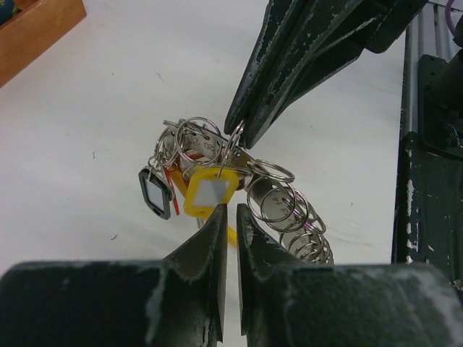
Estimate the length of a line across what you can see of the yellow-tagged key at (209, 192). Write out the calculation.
Physical size: about 2.2 cm
Opposite edges: (188, 186), (230, 198)
Size in the image = sqrt((230 - 188)^2 + (198 - 186)^2) = 44 px
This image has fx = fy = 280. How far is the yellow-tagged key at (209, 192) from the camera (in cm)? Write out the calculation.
Depth = focal length * physical size / size in the image = 280 * 2.2 / 44 = 14.0 cm
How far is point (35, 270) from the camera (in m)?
0.033
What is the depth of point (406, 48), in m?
0.468
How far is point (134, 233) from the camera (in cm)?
24.6
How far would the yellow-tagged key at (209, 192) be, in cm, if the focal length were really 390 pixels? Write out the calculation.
Depth = focal length * physical size / size in the image = 390 * 2.2 / 44 = 19.5 cm
